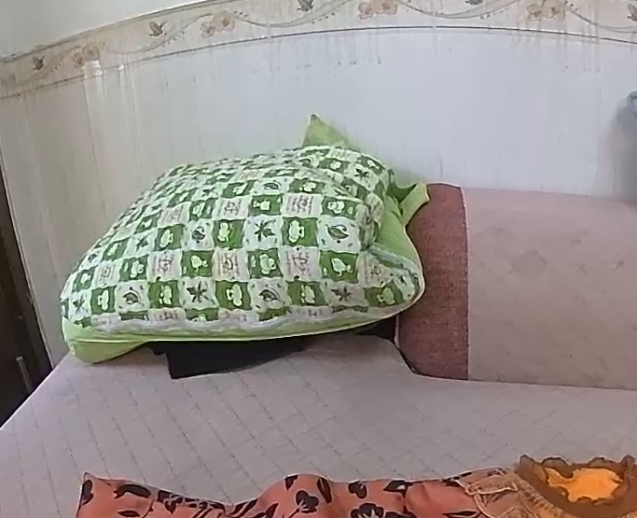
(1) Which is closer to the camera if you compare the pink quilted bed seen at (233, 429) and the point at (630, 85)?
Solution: the pink quilted bed seen at (233, 429)
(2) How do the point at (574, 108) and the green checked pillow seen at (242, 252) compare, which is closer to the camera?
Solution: the green checked pillow seen at (242, 252)
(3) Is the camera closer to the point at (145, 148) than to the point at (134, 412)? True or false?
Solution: false
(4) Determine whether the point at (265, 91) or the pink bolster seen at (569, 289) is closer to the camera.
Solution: the pink bolster seen at (569, 289)
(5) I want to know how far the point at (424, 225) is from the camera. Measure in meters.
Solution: roughly 0.883 metres
